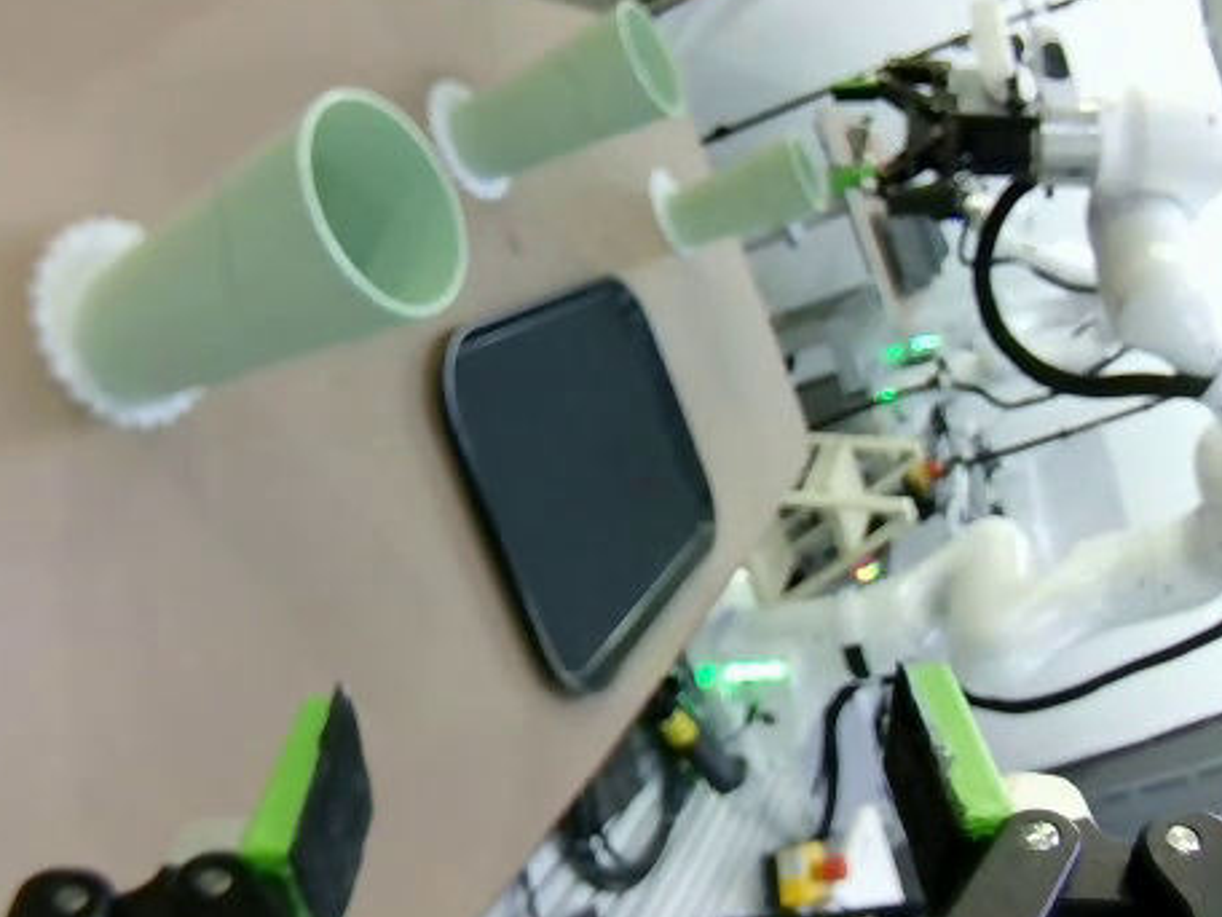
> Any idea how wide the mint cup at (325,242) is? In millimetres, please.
Somewhere near 71 mm.
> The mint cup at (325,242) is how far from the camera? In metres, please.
About 0.309 m from the camera.
